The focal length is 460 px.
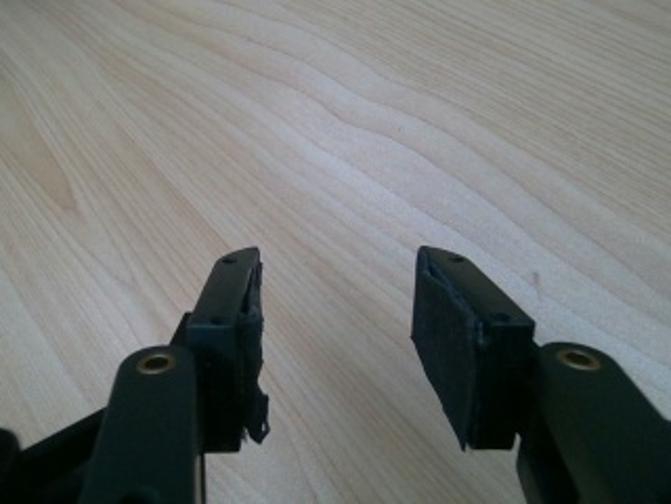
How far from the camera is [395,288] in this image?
0.16 meters

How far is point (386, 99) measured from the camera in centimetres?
19.2

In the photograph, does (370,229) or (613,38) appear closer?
(370,229)

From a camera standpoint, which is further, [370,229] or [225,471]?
[370,229]

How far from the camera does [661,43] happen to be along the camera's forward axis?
18.7cm

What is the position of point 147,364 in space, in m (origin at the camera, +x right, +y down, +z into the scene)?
(-0.029, 0.017, 0.067)

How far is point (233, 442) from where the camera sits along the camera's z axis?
0.245 ft

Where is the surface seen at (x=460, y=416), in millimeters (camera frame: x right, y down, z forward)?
(21, 28, 79)

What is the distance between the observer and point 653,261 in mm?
154

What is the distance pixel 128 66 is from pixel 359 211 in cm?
14.4

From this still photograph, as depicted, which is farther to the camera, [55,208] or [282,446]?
[55,208]

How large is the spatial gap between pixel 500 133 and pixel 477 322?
12.7 cm

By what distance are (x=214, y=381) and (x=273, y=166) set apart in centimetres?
12.6

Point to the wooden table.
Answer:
(443, 116)

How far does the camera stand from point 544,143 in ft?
0.57

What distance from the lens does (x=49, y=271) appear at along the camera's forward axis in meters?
0.18

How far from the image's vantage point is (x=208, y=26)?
223mm

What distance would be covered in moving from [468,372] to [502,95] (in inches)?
5.69
